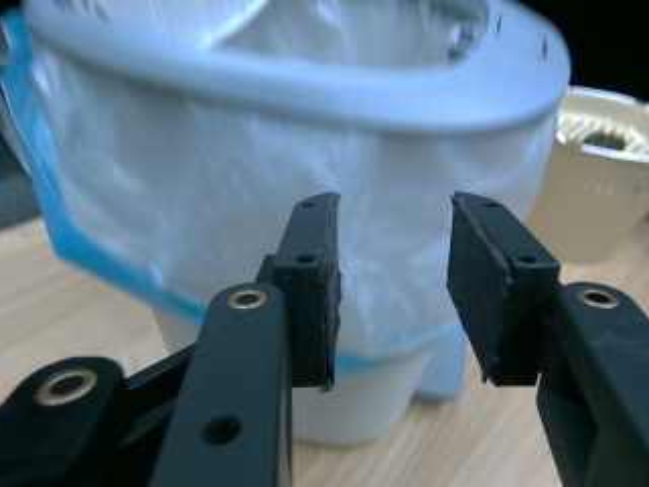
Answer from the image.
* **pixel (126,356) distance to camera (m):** 0.342
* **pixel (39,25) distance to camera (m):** 0.151
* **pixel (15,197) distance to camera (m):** 1.509
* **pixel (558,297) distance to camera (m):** 0.072
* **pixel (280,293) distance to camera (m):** 0.078
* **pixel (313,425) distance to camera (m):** 0.275
